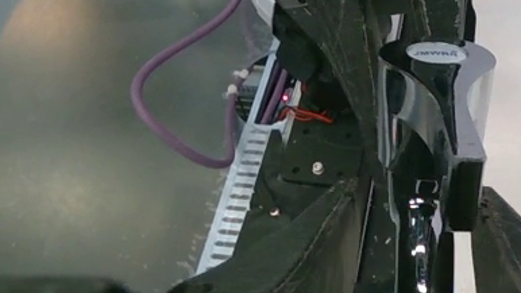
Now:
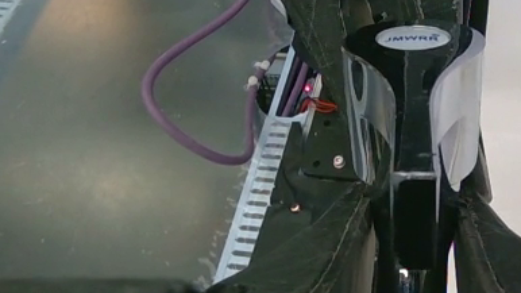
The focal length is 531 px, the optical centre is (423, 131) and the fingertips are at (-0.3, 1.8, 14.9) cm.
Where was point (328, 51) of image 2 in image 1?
[351, 59]
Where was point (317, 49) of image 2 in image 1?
[341, 56]
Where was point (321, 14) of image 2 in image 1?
[347, 26]
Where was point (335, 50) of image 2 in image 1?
[357, 58]
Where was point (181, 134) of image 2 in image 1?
[169, 136]
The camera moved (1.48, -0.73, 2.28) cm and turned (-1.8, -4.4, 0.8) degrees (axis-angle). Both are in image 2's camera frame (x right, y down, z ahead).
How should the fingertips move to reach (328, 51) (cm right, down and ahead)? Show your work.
Match in image 1: (351, 59)
Lens distortion: small
Corrected for the turn = (351, 59) rotated by (1.8, 4.4, -0.8) degrees = (391, 43)
Shift in x = 391 − 328 = 63 px
Pixels from centre = 391 − 423 = -32 px
Depth = (focal length × move right − pixels from centre × move ahead) ÷ shift = (531 × 1.48 − (-32) × 2.28) ÷ 63 = (785.88 − (-72.96)) ÷ 63 = 858.84 ÷ 63 = 13.6 cm
Right of the camera = (x − centre x) × depth ÷ focal length = (328 − 423) × 13.6 ÷ 531 = -2.4 cm
Down from the camera = (y − centre y) × depth ÷ focal length = (51 − 131) × 13.6 ÷ 531 = -2.0 cm
From the fingertips = (right, down, depth) − fingertips = (-2.4, -2.0, 13.6) − (-0.3, 1.8, 14.9) = (-2.1, -3.8, -1.3) cm
Is that point where the fingertips would close? no
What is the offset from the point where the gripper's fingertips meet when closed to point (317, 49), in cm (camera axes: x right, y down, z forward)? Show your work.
Match in image 1: (341, 56)
Lens distortion: small
Corrected for the turn = (341, 56) rotated by (1.8, 4.4, -0.8) degrees = (381, 41)
Shift in x = 381 − 317 = 64 px
Pixels from centre = 381 − 423 = -42 px
Depth = (focal length × move right − pixels from centre × move ahead) ÷ shift = (531 × 1.48 − (-42) × 2.28) ÷ 64 = (785.88 − (-95.76)) ÷ 64 = 881.64 ÷ 64 = 13.8 cm
Right of the camera = (x − centre x) × depth ÷ focal length = (317 − 423) × 13.8 ÷ 531 = -2.8 cm
Down from the camera = (y − centre y) × depth ÷ focal length = (49 − 131) × 13.8 ÷ 531 = -2.1 cm
From the fingertips = (right, down, depth) − fingertips = (-2.8, -2.1, 13.8) − (-0.3, 1.8, 14.9) = (-2.5, -3.9, -1.1) cm
Is that point where the fingertips would close? no
